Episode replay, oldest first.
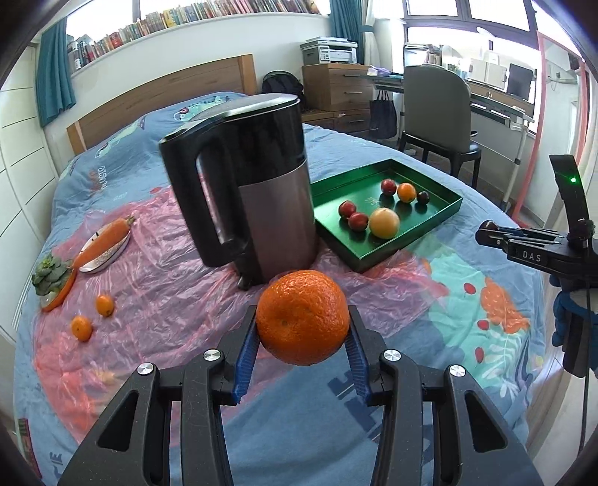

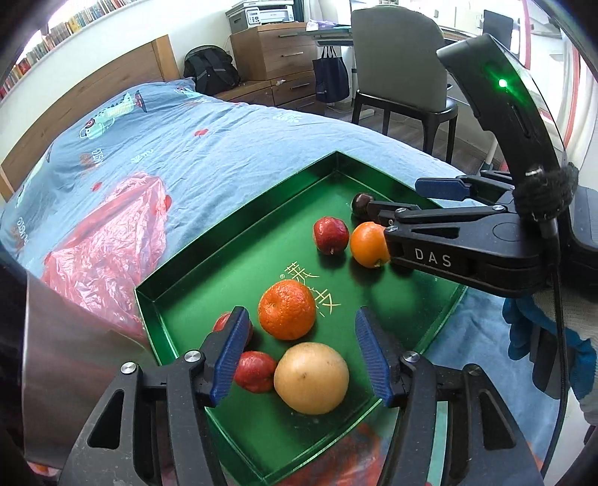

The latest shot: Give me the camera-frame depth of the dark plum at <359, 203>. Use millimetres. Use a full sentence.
Looking through the camera, the dark plum at <359, 203> is about 230 millimeters away.
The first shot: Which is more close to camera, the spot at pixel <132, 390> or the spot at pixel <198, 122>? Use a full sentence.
Between the spot at pixel <132, 390> and the spot at pixel <198, 122>, the one closer to the camera is the spot at pixel <132, 390>.
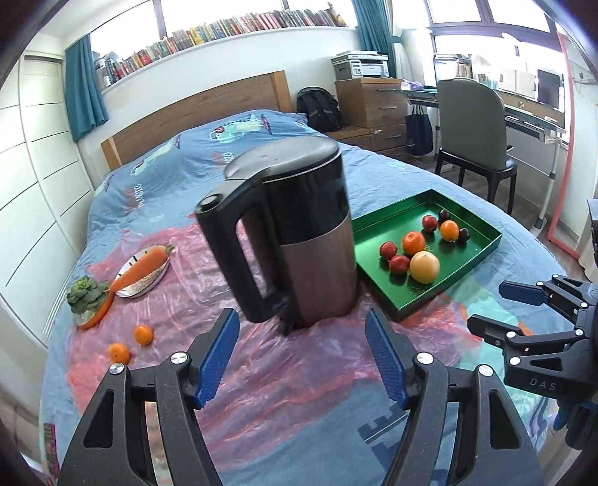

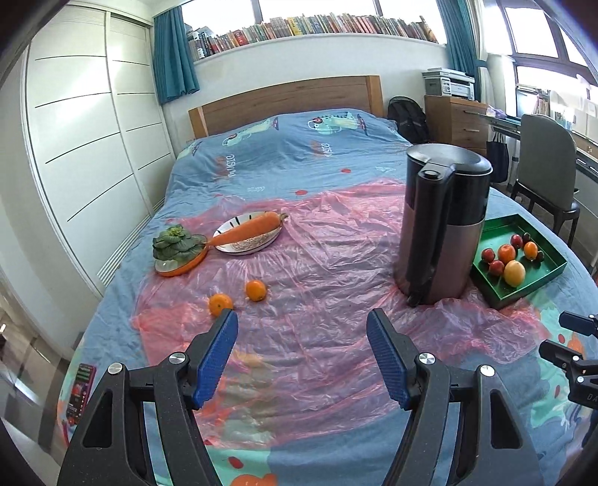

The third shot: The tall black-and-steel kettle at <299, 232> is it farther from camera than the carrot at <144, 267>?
nope
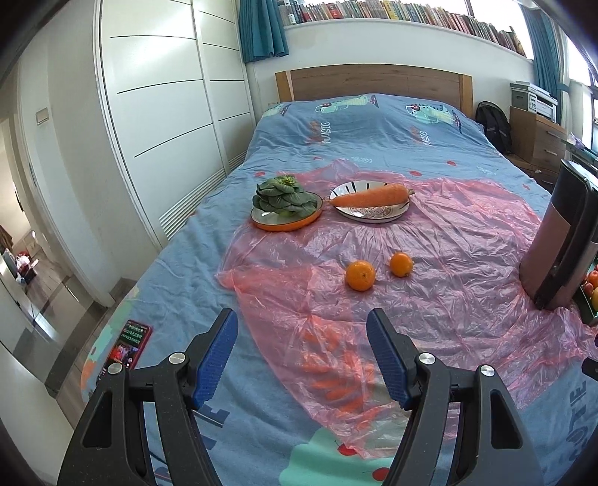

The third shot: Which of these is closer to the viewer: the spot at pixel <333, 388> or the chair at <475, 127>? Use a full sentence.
Of the spot at pixel <333, 388> and the chair at <475, 127>, the lower depth value goes to the spot at pixel <333, 388>.
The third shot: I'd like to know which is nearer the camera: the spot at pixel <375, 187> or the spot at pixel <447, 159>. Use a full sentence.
In the comparison between the spot at pixel <375, 187> and the spot at pixel <447, 159>, the closer to the camera is the spot at pixel <375, 187>.
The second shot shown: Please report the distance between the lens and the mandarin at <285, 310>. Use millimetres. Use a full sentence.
Looking through the camera, the mandarin at <285, 310> is about 157 millimeters away.
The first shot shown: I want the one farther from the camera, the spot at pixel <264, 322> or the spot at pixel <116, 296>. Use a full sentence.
When the spot at pixel <264, 322> and the spot at pixel <116, 296> are compared by camera distance, the farther is the spot at pixel <116, 296>.
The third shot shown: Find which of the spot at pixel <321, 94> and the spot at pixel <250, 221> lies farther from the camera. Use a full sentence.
Given the spot at pixel <321, 94> and the spot at pixel <250, 221>, the farther one from the lens is the spot at pixel <321, 94>.
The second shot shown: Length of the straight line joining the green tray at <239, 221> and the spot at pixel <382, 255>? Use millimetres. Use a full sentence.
Measured point to point, the green tray at <239, 221> and the spot at pixel <382, 255> are 151 millimeters apart.
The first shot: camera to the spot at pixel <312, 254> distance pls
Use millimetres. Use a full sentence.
The spot at pixel <312, 254> appears at a camera distance of 338 millimeters.
